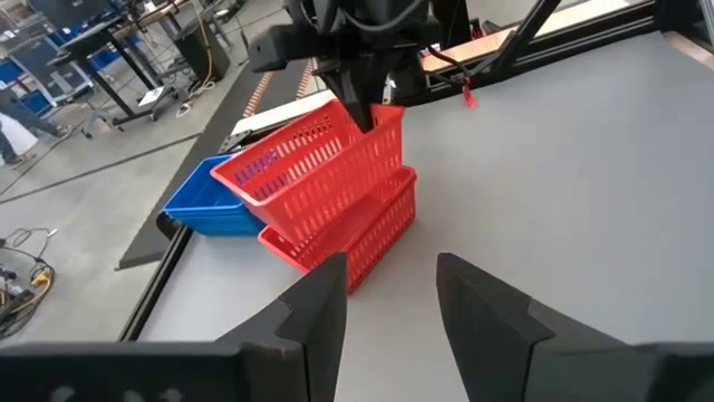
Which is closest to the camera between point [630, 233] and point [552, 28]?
point [630, 233]
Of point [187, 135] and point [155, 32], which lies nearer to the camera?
point [187, 135]
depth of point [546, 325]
2.5 inches
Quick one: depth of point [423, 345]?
12.1 inches
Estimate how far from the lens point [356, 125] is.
14.9 inches
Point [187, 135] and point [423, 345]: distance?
142.5 inches
